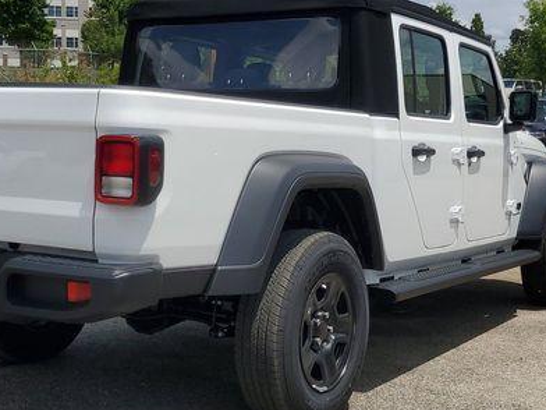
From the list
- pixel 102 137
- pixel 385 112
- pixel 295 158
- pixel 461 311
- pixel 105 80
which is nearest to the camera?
pixel 102 137

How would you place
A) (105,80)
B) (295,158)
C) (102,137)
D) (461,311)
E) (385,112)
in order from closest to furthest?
1. (102,137)
2. (295,158)
3. (385,112)
4. (461,311)
5. (105,80)

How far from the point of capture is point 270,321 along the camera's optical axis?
395cm

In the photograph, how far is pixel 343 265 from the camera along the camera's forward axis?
14.3 ft

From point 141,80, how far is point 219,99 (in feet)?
6.82

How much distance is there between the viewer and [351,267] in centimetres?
440

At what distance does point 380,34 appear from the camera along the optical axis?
5.02 metres

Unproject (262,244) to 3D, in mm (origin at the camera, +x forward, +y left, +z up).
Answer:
(3857, 44, -163)

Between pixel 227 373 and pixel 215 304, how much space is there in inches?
45.9

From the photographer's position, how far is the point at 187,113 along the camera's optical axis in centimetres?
355

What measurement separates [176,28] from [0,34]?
5674cm

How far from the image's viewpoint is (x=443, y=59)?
5709mm

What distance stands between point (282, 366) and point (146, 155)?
117 centimetres

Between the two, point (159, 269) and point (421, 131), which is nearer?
point (159, 269)

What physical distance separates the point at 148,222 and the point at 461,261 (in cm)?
298

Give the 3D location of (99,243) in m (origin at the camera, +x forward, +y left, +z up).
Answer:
(3.44, 0.64, -0.14)

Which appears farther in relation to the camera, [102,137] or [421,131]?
[421,131]

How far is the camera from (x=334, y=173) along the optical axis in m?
4.23

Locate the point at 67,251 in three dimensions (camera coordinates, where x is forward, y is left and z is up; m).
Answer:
(3.53, 0.78, -0.18)

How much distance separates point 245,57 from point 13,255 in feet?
6.79

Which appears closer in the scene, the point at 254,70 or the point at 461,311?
the point at 254,70

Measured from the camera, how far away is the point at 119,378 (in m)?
5.07

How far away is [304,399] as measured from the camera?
4.11 m
